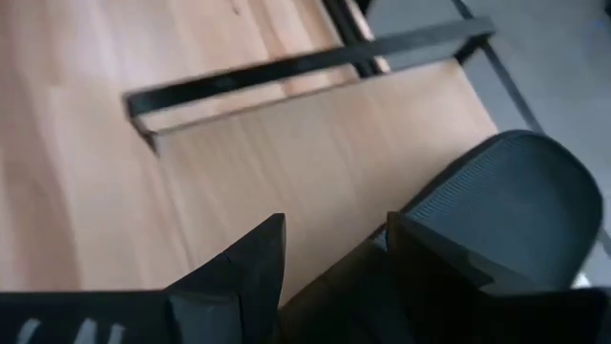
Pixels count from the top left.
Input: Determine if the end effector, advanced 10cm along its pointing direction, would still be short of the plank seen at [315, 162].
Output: No
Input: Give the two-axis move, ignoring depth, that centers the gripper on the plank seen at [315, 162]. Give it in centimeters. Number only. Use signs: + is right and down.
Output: -0.8, -0.3
